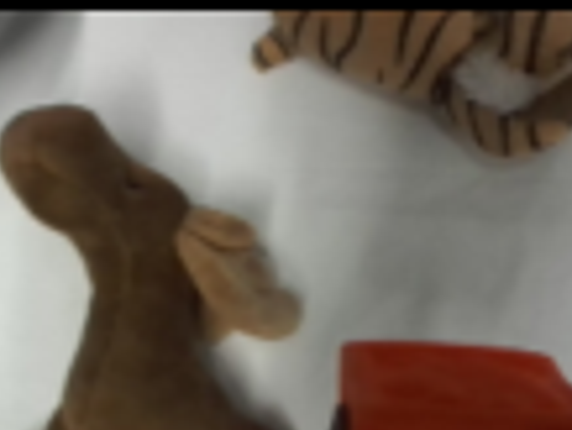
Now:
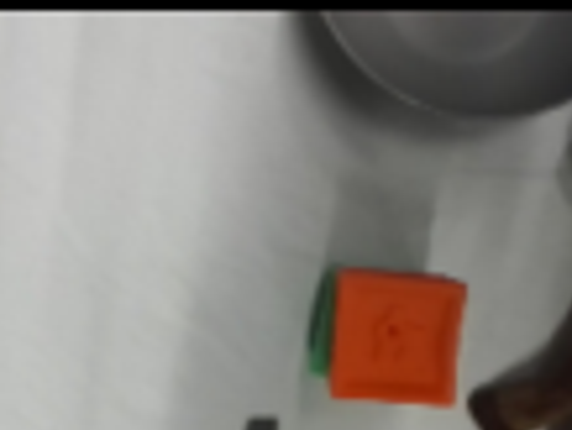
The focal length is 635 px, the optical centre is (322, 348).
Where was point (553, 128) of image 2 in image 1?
hidden
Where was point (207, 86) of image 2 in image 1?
out of view
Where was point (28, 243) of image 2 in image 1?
out of view
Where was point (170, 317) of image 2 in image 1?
out of view
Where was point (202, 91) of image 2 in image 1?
out of view
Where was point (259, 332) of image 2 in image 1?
out of view
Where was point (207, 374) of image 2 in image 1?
out of view
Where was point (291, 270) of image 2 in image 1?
out of view
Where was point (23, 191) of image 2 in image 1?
out of view
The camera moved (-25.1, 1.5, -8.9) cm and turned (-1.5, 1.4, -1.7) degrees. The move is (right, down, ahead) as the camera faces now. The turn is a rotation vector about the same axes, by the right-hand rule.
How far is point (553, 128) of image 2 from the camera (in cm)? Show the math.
Same point in image 1: hidden, so can't triangulate
Depth ~ 35.0 cm
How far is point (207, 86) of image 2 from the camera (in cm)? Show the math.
Same point in image 1: out of view, so can't triangulate
Depth ~ 34.5 cm
